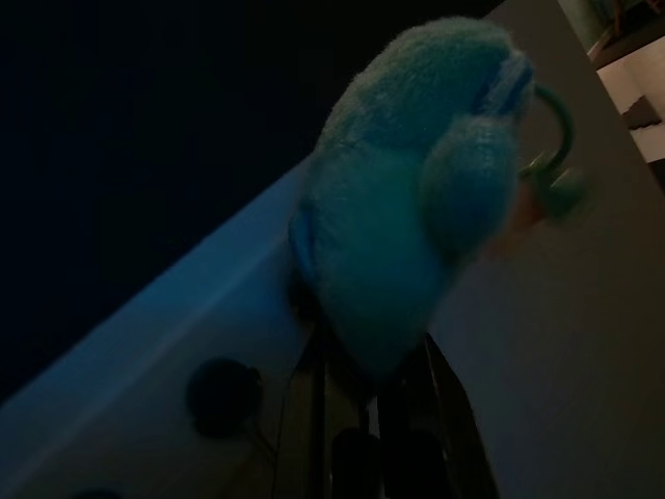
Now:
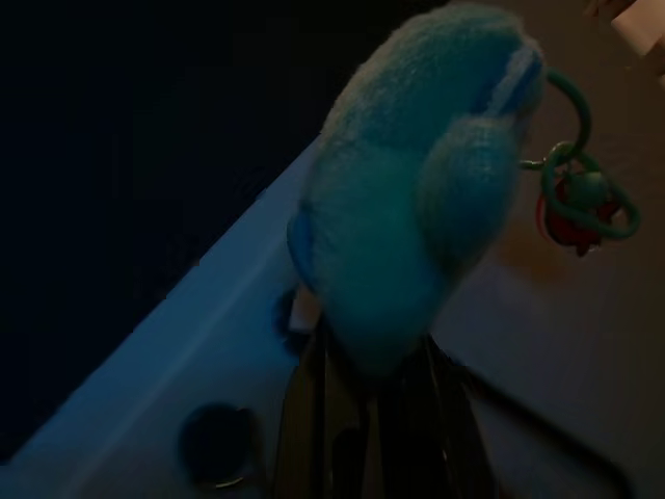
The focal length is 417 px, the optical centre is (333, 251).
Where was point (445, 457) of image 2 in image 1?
on the gripper
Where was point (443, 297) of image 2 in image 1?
on the gripper
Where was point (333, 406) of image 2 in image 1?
on the gripper
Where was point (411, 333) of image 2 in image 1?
on the gripper
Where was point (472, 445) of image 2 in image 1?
on the gripper
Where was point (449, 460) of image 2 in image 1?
on the gripper
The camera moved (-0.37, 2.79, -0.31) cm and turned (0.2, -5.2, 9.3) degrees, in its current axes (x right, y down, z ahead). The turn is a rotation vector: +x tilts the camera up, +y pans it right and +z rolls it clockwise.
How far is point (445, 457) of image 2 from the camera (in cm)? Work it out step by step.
In image 1: it moves with the camera, so can't triangulate
Depth by eye ~ 6.6 cm
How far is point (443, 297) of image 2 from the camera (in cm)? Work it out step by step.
In image 1: it moves with the camera, so can't triangulate
Depth by eye ~ 7.0 cm
